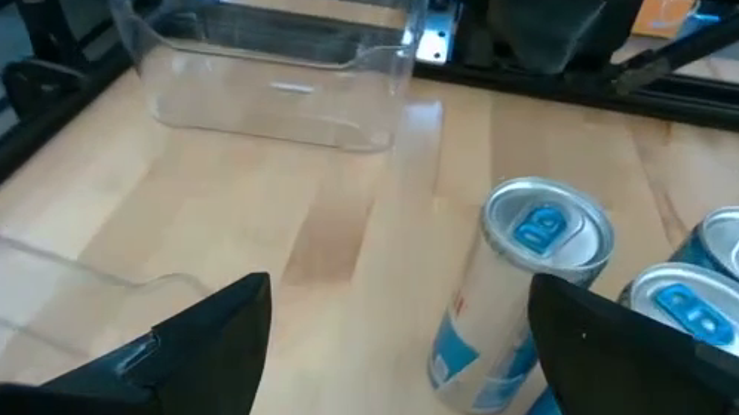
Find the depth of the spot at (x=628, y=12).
Around 0.195m.
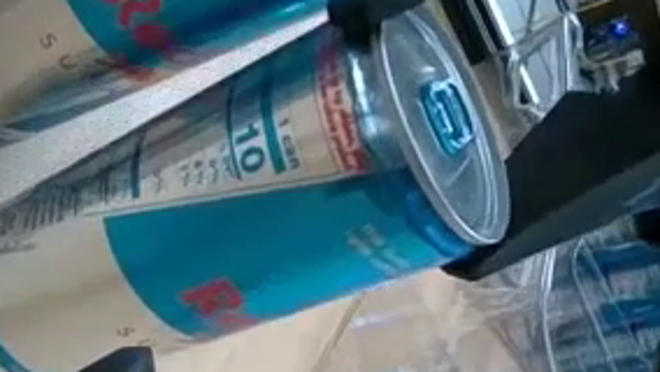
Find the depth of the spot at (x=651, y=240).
Around 0.218m.
